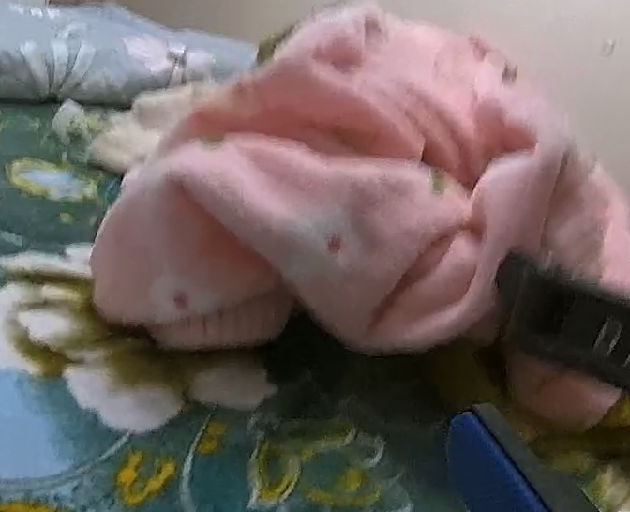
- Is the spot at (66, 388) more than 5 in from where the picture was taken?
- Yes.
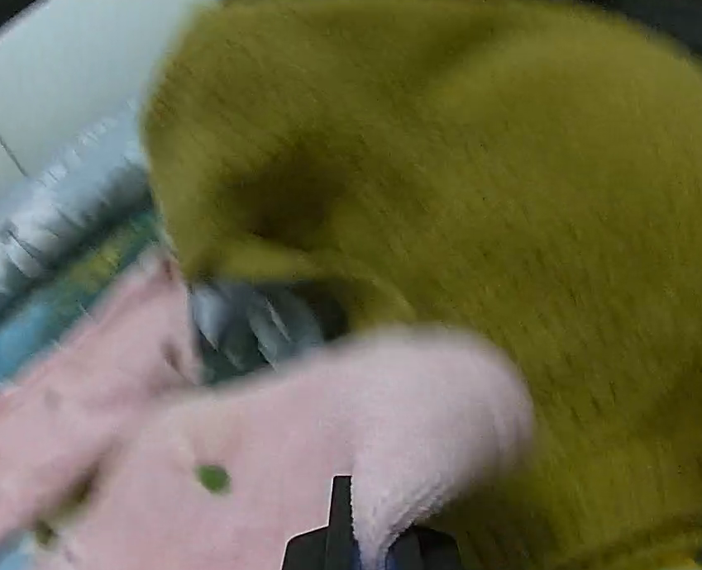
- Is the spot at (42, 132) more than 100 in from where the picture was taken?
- No.
